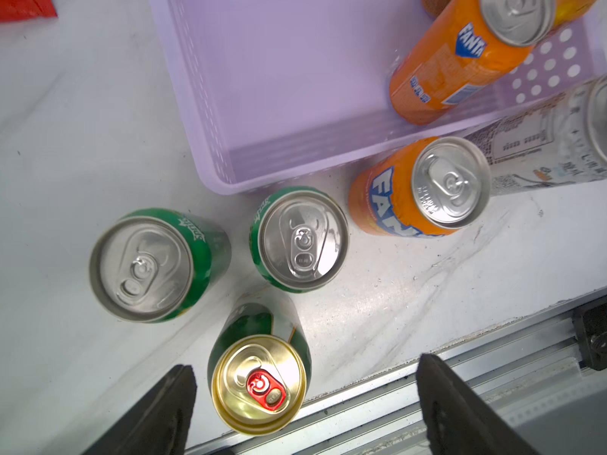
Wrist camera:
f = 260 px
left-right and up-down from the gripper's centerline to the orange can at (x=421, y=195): 8.2 centimetres to the right / 3.4 centimetres up
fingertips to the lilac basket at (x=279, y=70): 0.8 centimetres to the left / 10.5 centimetres up / 23.0 centimetres forward
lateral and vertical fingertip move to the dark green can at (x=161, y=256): 7.0 centimetres to the left / 1.1 centimetres up
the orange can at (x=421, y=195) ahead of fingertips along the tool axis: 8.7 centimetres
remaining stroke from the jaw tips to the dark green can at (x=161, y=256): 5.6 centimetres
